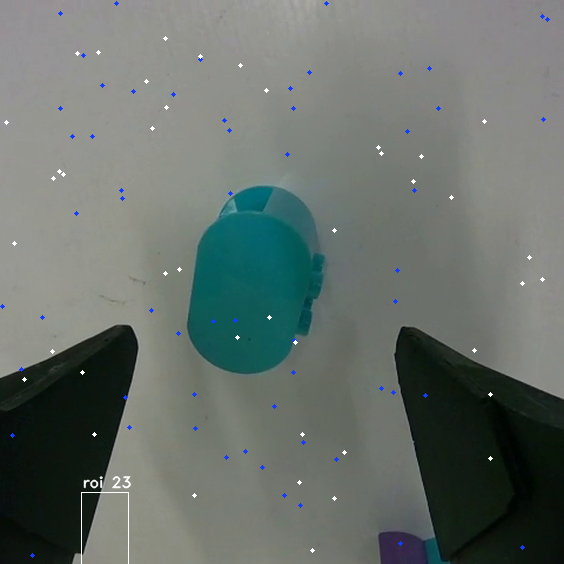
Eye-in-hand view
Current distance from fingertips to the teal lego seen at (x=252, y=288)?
17 millimetres.
